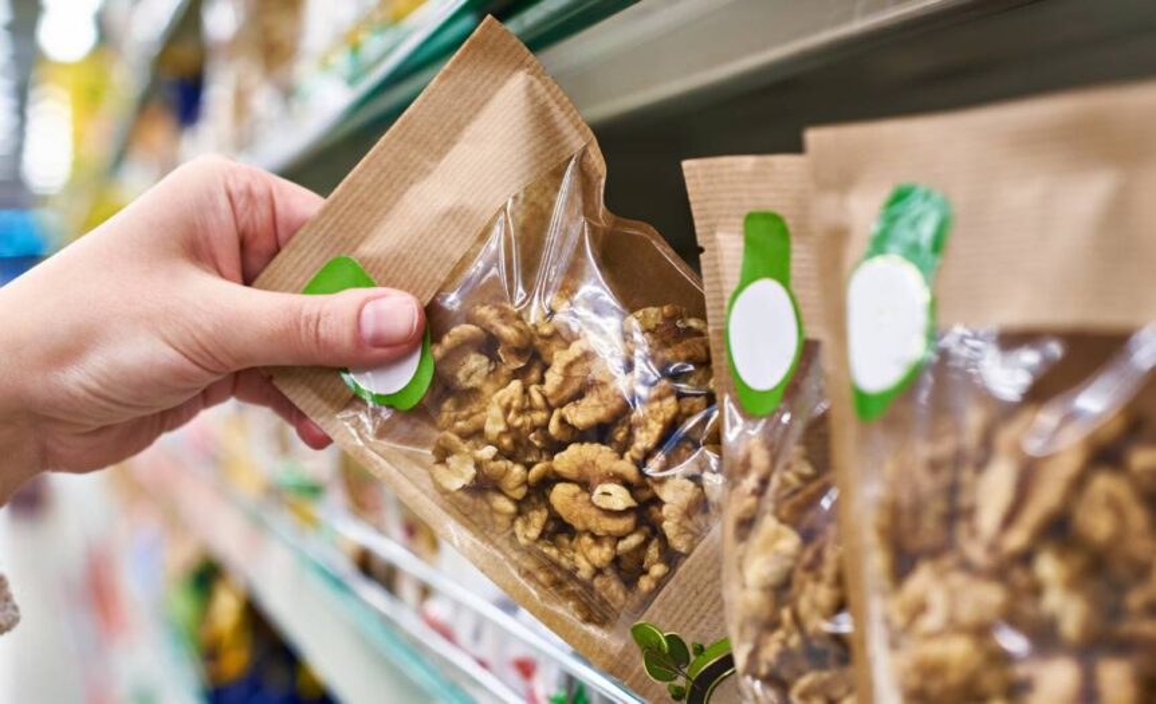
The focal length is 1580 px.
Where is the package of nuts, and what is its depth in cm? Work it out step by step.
Location: (527, 364)
Edge pixels: (425, 90), (661, 691)
Size in the image = sqrt((661 - 425)^2 + (691 - 90)^2) = 646 px
Physical size ≈ 22.1 cm
Depth = focal length * physical size / size in the image = 1580 * 22.1 / 646 = 54.1 cm
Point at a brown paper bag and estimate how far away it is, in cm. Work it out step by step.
Location: (775, 453)
Edge pixels: (747, 160), (799, 699)
Size in the image = sqrt((799 - 747)^2 + (699 - 160)^2) = 542 px
Physical size ≈ 15.2 cm
Depth = focal length * physical size / size in the image = 1580 * 15.2 / 542 = 44.3 cm
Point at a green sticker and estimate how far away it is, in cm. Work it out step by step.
Location: (895, 297)
Edge pixels: (868, 420), (919, 187)
Size in the image = sqrt((919 - 868)^2 + (420 - 187)^2) = 239 px
Physical size ≈ 6.0 cm
Depth = focal length * physical size / size in the image = 1580 * 6.0 / 239 = 39.7 cm
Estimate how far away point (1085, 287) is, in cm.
36.8
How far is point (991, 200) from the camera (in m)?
0.38
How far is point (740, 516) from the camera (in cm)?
45.0
